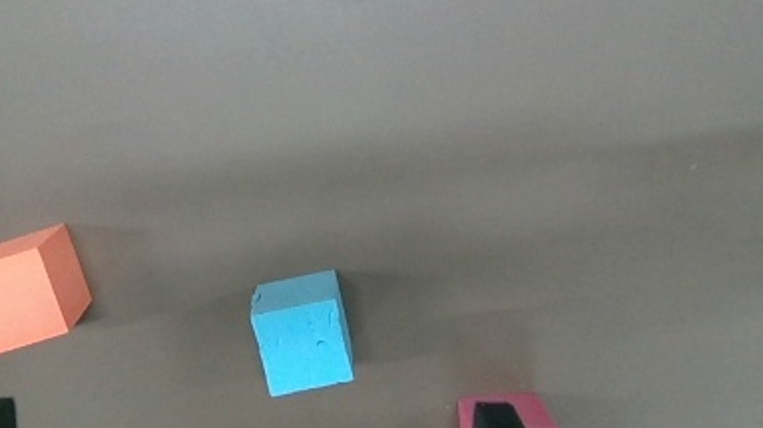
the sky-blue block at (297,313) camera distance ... 504 mm
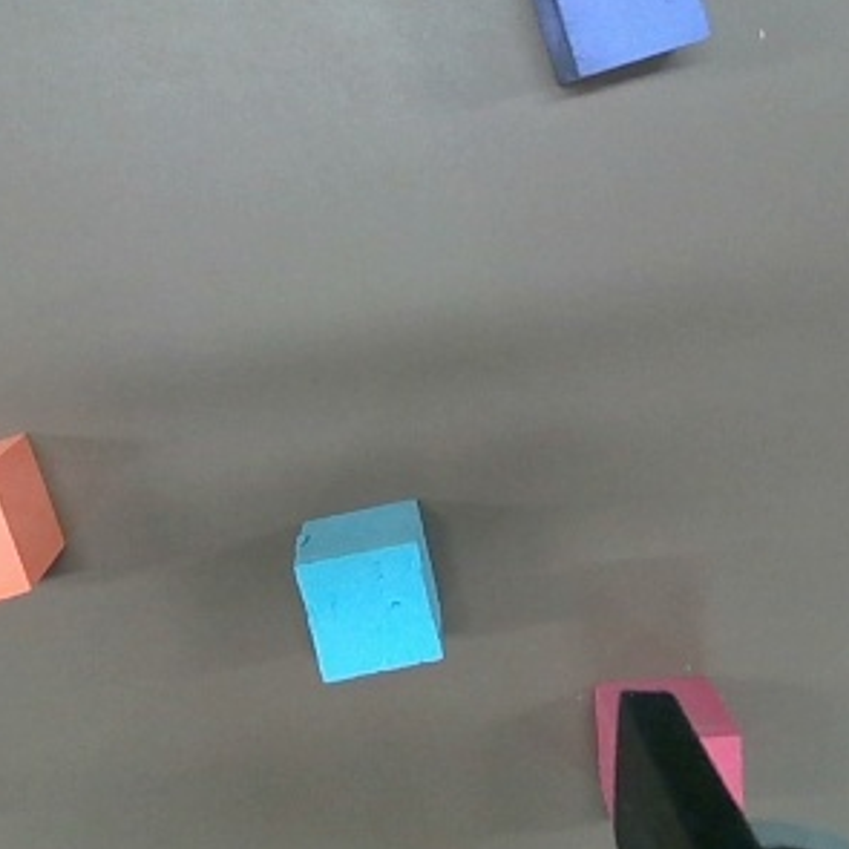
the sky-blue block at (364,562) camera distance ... 503 mm
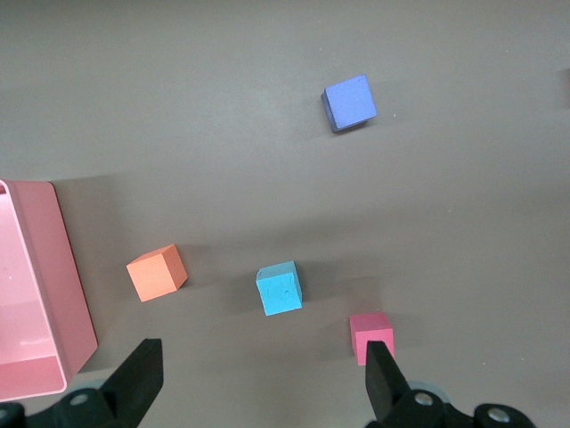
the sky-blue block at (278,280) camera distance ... 516 mm
